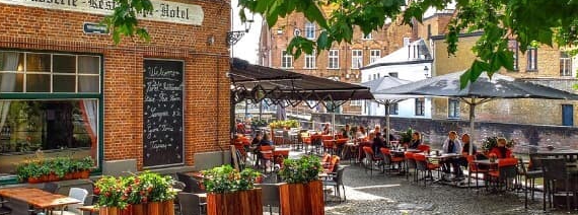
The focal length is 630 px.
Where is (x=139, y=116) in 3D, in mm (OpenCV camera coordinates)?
(-2865, 165, 11897)

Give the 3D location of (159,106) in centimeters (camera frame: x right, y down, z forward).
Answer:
(-258, -1, 1243)

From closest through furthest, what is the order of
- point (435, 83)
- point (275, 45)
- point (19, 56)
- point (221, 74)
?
point (19, 56)
point (221, 74)
point (435, 83)
point (275, 45)

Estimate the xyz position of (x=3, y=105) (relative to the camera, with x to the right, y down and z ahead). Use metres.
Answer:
(-4.80, -0.03, 10.31)

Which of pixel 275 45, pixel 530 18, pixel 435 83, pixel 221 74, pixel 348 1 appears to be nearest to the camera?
pixel 530 18

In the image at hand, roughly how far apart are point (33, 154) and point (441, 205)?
798 centimetres

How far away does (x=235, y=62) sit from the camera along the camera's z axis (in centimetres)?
1514

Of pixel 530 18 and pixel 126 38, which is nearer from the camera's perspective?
pixel 530 18

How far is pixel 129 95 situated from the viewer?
38.6 feet

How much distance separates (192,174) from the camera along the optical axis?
1171cm

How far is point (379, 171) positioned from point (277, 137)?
7894 millimetres

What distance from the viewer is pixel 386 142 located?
20.5 metres

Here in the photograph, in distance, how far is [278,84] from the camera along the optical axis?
50.5ft

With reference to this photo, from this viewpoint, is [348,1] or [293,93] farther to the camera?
[293,93]

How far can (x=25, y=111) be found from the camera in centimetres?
1066

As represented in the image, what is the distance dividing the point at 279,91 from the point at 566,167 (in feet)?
26.0

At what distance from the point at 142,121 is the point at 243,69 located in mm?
3822

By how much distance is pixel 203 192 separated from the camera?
10.9 m

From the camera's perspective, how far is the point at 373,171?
752 inches

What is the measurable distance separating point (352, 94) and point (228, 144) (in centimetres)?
489

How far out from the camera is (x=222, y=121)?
13.6m

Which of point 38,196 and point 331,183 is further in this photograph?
point 331,183

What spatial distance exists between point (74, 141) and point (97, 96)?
0.93 m
